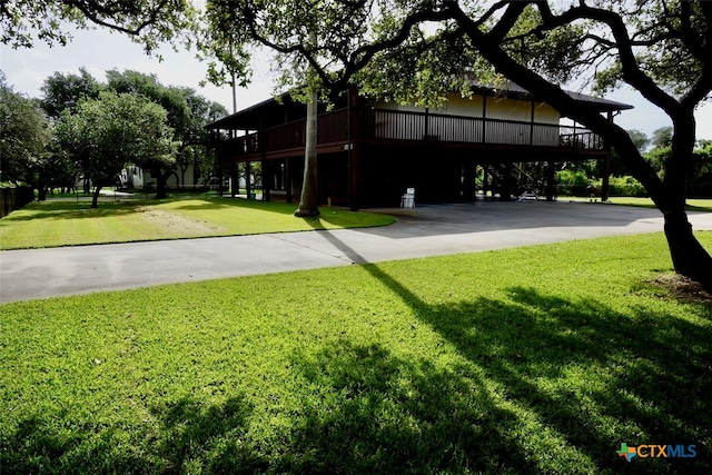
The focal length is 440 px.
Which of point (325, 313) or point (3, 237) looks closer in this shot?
point (325, 313)

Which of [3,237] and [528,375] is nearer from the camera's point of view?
[528,375]

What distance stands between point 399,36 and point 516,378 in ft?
19.3

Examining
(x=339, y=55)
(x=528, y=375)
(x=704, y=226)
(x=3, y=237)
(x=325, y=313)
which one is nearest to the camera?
(x=528, y=375)

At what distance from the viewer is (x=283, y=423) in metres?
2.62

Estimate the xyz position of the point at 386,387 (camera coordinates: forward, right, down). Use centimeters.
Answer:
(307, 21, 106)

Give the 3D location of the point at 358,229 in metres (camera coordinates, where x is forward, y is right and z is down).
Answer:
(11.24, 0.07, -0.20)

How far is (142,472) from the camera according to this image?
222 cm

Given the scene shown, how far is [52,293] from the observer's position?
17.5ft

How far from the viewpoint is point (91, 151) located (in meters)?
19.8

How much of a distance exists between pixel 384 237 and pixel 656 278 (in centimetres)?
526

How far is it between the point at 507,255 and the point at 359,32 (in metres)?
4.81

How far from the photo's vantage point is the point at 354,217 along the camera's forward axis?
13.9m

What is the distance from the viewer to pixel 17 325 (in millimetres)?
4160

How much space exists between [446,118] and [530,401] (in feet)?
52.6

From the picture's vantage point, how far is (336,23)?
7.56 meters

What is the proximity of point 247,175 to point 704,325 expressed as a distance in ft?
81.5

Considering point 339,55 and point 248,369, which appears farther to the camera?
point 339,55

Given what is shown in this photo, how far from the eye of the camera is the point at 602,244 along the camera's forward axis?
8.79m

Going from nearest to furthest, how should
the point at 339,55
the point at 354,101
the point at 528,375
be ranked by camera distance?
the point at 528,375 → the point at 339,55 → the point at 354,101

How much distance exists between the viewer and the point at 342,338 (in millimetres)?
3941

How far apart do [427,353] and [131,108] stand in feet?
74.0

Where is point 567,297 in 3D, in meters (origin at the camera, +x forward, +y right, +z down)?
(5.22, 2.53, 0.72)
